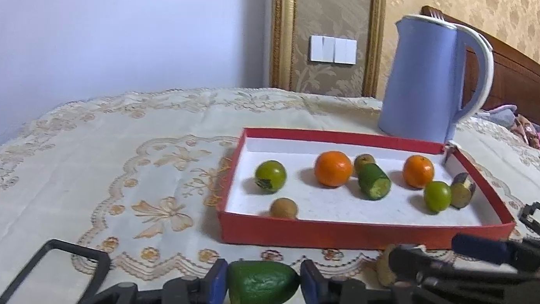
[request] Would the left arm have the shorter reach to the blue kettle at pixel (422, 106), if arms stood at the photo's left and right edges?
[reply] No.
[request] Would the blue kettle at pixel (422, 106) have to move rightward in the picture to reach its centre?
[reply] No.
